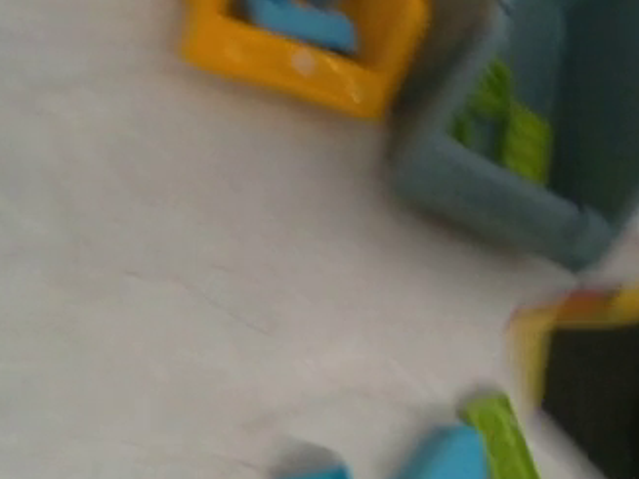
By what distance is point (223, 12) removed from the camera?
1.477 feet

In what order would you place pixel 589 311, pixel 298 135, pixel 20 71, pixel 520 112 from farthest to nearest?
pixel 520 112 → pixel 298 135 → pixel 20 71 → pixel 589 311

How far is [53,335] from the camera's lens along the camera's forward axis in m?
0.361

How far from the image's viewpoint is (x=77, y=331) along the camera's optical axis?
0.366m

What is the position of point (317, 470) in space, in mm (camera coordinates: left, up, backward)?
(1, -120, -400)

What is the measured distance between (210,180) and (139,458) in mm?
149

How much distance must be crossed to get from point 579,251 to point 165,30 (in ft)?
0.917

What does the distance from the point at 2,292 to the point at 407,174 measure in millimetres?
215

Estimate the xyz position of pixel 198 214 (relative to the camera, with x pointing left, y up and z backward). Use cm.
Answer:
(6.4, 1.4, -41.3)

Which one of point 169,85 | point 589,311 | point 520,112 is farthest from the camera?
point 520,112

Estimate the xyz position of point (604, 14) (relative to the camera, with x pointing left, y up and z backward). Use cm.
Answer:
(-21.2, 16.7, -56.4)

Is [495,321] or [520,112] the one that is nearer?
[495,321]

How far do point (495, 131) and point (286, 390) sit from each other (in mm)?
237

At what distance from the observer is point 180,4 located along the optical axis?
0.446m

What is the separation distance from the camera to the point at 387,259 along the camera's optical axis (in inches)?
18.08

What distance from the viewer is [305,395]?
410mm

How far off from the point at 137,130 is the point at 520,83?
0.288 meters

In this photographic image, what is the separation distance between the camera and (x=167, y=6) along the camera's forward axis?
1.448 ft

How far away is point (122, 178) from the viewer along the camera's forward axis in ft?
1.309

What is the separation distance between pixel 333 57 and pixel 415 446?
0.223 metres

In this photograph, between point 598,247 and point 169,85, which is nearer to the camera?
point 169,85

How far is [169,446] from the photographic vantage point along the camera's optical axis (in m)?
0.370

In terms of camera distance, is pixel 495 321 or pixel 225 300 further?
pixel 495 321
